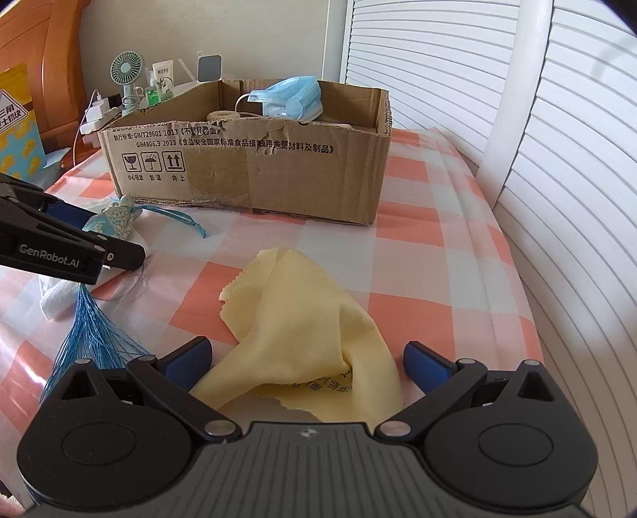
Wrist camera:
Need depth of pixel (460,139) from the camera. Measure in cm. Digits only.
41.0

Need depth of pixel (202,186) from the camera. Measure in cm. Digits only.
22.6

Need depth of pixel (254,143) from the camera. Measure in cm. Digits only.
19.1

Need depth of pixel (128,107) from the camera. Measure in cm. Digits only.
63.1

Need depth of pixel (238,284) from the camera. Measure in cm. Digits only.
17.2

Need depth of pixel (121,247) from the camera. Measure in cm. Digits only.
16.1

